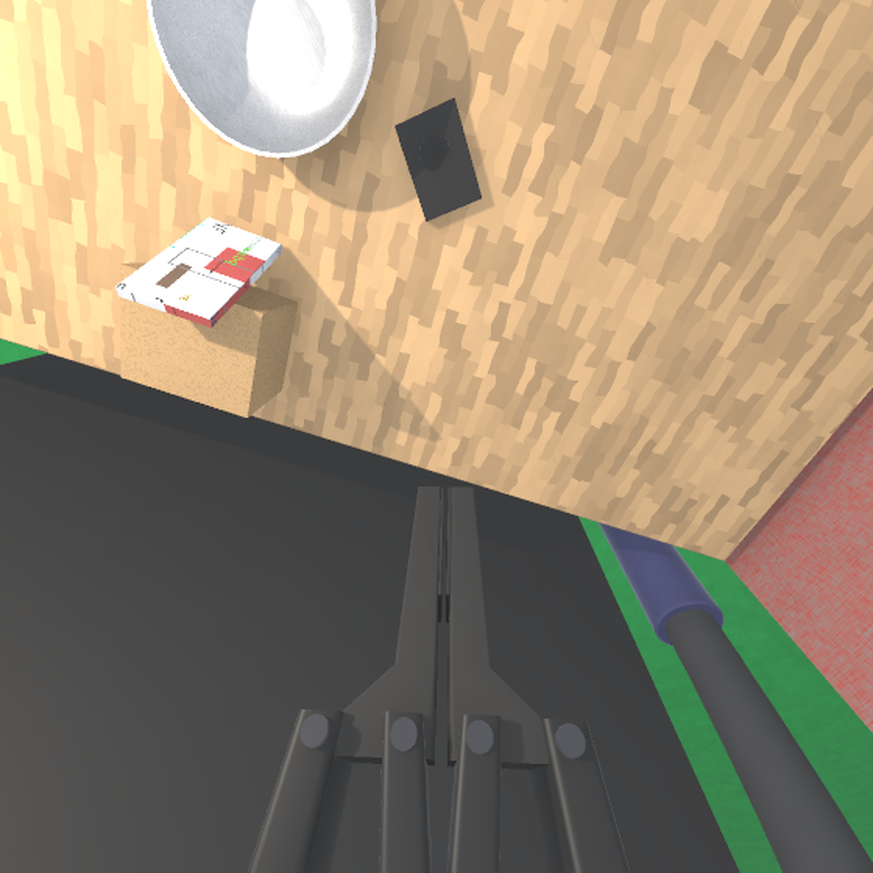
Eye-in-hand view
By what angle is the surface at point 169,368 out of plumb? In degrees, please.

90°.

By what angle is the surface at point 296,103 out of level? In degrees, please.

4°.

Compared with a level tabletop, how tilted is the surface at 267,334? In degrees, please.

89°.

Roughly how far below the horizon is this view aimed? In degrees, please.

65°.

